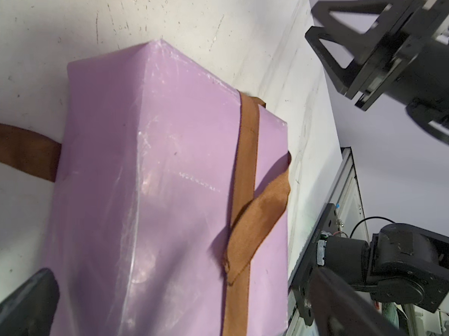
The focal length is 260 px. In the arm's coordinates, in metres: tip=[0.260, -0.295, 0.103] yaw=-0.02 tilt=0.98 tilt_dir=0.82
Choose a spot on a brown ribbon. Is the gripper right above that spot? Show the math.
Brown ribbon: at (248, 158)
Spot straight below the gripper: (176, 279)
Offset right in the picture ≈ 0.046 m
Offset up in the picture ≈ 0.048 m
Picture right, in the arm's axes = (cos(yaw), sin(yaw)) = (cos(-0.02), sin(-0.02)) = (1.000, -0.020)
Picture up, in the arm's axes = (-sin(yaw), cos(yaw)) = (0.020, 1.000)
Move = offset right × picture right + offset up × picture up = 0.046 × (1.000, -0.020) + 0.048 × (0.020, 1.000) = (0.047, 0.047) m
Target = tip + move = (0.260, -0.295) + (0.047, 0.047) = (0.307, -0.248) m
Length of the move = √(0.047² + 0.047²) = 0.066 m
Lined up (within 0.02 m)? 0.066 ≥ 0.02, so no
